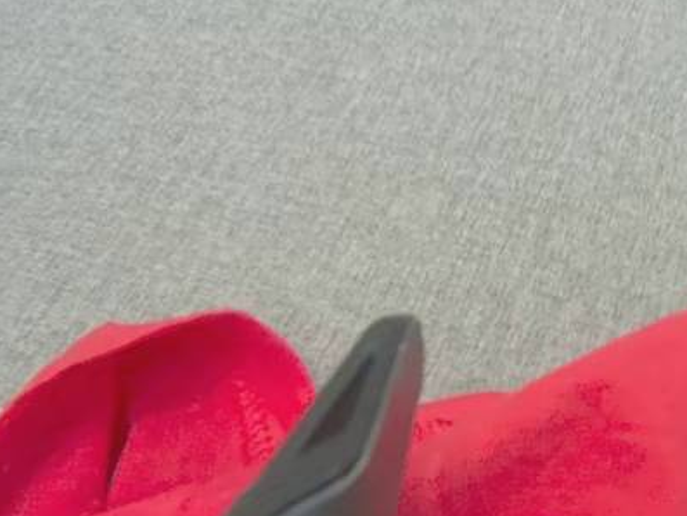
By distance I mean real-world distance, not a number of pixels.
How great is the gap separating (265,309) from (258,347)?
3.3 centimetres

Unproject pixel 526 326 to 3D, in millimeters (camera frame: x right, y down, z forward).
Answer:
(42, 16, 194)

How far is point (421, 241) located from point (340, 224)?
0.85 inches

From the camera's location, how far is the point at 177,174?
0.241m

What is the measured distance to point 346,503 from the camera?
0.079 meters

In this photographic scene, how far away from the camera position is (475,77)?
24.3 cm

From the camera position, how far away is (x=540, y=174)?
21.9cm

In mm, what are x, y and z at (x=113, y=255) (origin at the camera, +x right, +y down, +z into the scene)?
(-54, 0, 228)

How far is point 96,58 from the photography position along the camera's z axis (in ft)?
0.901

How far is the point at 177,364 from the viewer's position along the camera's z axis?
0.582 ft

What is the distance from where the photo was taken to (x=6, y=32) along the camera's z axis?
11.48 inches

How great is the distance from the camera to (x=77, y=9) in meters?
0.291

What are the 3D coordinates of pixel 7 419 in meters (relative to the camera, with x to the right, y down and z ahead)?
(-0.056, 0.028, 0.161)

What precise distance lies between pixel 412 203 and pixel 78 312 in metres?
0.083

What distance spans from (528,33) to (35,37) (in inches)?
5.87

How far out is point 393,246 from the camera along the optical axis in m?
0.213
